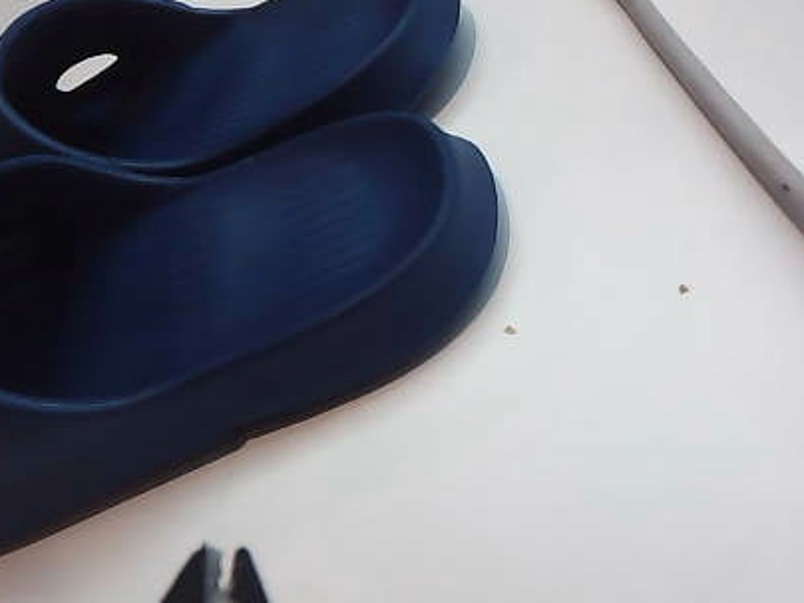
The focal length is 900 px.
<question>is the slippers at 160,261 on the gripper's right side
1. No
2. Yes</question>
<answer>1. No</answer>
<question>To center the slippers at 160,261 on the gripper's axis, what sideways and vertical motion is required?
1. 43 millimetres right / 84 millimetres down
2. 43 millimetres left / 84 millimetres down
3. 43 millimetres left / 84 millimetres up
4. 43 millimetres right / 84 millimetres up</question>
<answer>2. 43 millimetres left / 84 millimetres down</answer>
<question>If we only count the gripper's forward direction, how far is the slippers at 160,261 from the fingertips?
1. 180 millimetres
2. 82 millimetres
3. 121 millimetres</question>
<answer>1. 180 millimetres</answer>
